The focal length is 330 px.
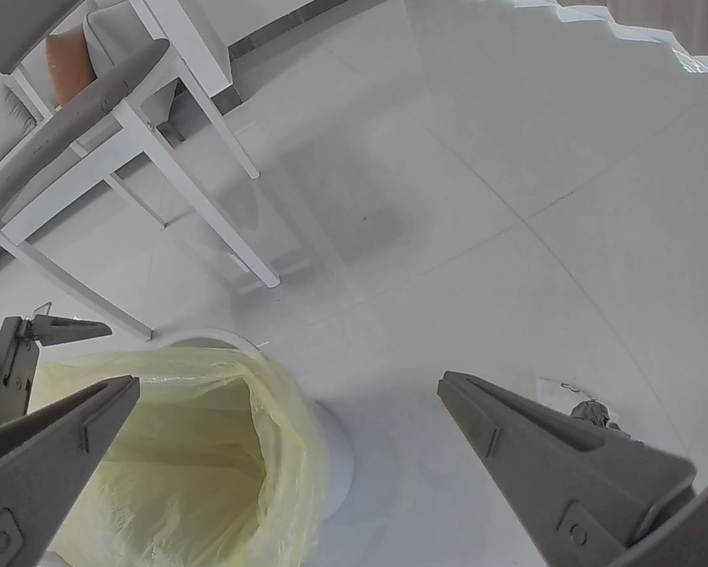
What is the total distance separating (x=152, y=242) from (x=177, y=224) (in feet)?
0.33

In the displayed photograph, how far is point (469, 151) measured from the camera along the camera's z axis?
63.1 centimetres

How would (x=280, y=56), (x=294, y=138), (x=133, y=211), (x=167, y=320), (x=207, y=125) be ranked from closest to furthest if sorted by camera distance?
(x=167, y=320)
(x=294, y=138)
(x=133, y=211)
(x=207, y=125)
(x=280, y=56)

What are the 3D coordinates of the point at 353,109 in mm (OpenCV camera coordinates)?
(13, -486, 845)

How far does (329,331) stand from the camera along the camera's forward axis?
1.766 feet

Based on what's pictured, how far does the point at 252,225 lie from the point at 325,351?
1.219ft

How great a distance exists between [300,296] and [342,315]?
9.2cm

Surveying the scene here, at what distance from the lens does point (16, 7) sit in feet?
0.87

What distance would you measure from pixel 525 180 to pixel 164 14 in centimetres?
123.0

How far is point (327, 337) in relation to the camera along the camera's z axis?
53.4cm

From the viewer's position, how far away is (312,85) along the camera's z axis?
101.2cm

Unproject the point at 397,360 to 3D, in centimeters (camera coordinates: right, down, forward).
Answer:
(6.3, 11.0, 48.3)

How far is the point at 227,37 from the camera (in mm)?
1410

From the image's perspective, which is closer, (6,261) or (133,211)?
(133,211)

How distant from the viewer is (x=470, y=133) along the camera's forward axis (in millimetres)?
656

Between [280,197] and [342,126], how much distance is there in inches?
10.65

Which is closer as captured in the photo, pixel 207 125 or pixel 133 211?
pixel 133 211

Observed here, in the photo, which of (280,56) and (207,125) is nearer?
(207,125)

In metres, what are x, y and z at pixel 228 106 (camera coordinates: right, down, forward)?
(-0.493, -0.706, 1.121)

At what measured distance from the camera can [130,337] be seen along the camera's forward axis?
661 mm

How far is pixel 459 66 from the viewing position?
0.79 meters

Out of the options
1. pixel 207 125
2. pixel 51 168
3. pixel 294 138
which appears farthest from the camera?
pixel 207 125

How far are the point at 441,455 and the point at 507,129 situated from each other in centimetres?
61.1
